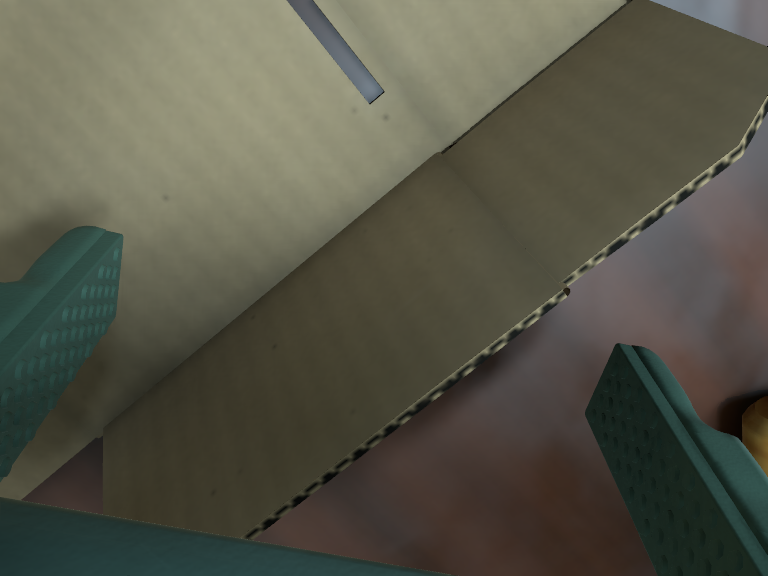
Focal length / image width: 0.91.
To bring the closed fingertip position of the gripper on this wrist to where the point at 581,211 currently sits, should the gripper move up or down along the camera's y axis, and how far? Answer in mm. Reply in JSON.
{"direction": "up", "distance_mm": 24}

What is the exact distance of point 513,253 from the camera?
0.141 m

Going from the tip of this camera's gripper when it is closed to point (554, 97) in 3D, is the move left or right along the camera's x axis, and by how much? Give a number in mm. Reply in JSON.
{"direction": "right", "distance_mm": 43}

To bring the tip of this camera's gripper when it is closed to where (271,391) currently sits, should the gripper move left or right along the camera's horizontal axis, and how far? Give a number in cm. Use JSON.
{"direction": "left", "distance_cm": 2.2}

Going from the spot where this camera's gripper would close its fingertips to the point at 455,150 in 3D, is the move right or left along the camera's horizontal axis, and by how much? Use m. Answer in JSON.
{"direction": "right", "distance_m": 0.021}

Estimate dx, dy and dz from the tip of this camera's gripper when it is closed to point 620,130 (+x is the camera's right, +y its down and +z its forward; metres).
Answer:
(0.052, -0.041, -0.008)

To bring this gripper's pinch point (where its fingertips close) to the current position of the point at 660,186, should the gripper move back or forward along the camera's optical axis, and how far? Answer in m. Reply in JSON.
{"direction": "back", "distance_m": 0.022}

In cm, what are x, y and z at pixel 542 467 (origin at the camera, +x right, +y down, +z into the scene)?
(4.8, 5.4, 21.4)

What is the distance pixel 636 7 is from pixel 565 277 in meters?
0.077

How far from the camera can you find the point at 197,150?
171mm

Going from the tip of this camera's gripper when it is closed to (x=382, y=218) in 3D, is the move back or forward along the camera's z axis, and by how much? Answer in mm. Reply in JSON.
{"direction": "forward", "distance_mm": 21}

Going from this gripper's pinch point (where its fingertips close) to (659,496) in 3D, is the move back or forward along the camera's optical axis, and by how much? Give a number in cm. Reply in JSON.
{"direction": "back", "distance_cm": 2.9}

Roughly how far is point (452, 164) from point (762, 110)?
0.067 metres

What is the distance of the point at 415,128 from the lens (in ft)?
0.573

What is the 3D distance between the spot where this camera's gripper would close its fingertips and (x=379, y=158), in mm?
48

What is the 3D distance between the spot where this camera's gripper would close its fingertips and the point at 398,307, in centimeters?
0.8

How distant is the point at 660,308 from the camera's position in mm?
200

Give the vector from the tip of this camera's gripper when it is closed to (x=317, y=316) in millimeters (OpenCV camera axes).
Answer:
(-13, -2, 13)

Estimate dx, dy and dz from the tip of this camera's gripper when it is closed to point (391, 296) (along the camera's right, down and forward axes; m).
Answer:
(0.005, -0.007, 0.002)

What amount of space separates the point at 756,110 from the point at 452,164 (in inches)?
2.62
